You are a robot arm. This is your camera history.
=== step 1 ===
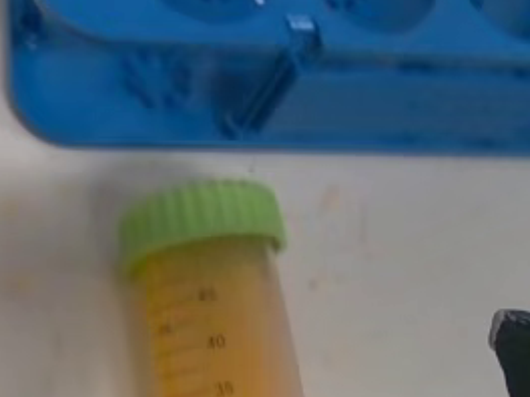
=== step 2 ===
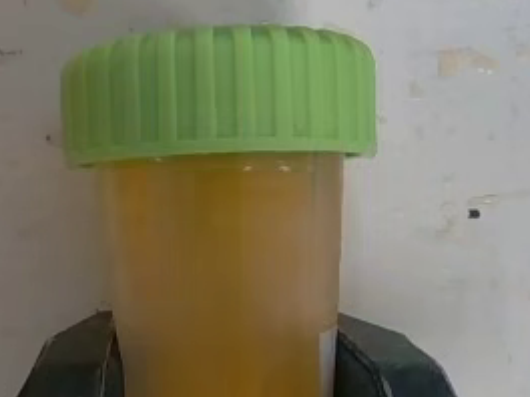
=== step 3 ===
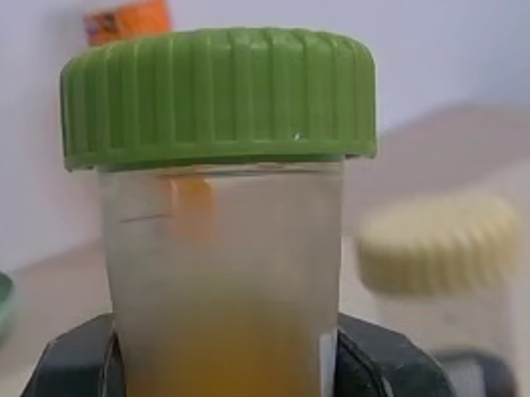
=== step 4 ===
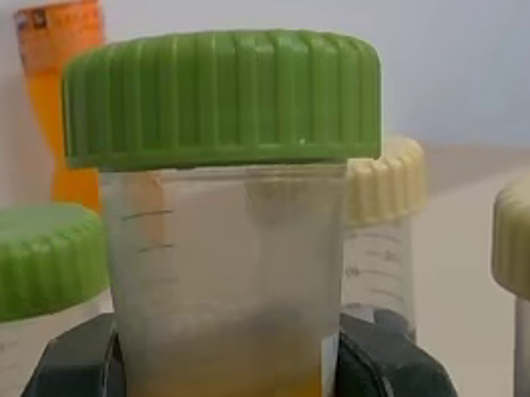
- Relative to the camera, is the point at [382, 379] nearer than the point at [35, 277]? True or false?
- true
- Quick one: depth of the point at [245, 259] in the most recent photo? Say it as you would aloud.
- eight centimetres
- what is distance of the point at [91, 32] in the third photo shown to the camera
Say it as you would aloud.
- fifty-six centimetres
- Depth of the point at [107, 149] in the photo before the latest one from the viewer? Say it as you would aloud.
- eight centimetres
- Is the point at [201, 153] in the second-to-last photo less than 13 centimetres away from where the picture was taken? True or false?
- true
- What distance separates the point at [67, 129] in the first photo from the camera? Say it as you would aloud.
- nineteen centimetres
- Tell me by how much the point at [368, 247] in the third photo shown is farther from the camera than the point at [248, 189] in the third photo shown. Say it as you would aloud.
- ten centimetres
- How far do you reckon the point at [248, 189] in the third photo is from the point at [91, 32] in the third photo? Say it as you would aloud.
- fifty-one centimetres
